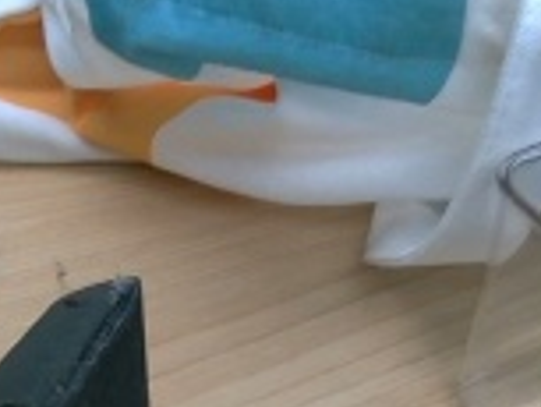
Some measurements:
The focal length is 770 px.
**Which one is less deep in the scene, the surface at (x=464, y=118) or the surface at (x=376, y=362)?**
surface at (x=464, y=118)

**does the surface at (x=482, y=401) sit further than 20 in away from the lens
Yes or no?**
No.

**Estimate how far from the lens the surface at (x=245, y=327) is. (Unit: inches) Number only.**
9.0

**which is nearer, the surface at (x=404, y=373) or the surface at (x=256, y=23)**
surface at (x=256, y=23)

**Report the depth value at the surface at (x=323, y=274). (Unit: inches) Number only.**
9.6

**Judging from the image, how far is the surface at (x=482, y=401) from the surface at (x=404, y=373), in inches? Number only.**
0.9

